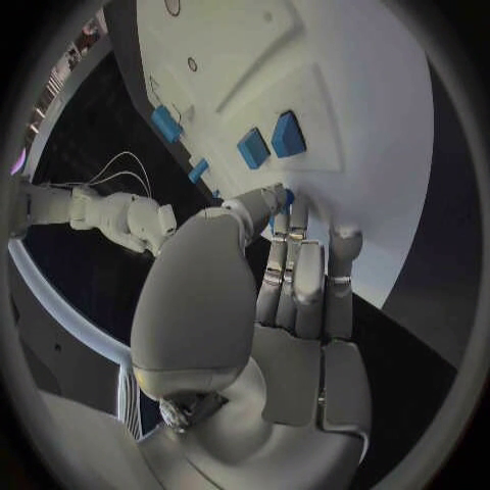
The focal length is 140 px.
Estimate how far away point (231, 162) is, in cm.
16.8
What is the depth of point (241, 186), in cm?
19.8
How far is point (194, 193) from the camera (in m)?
0.64
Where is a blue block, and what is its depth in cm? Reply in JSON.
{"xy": [288, 140], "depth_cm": 6.7}
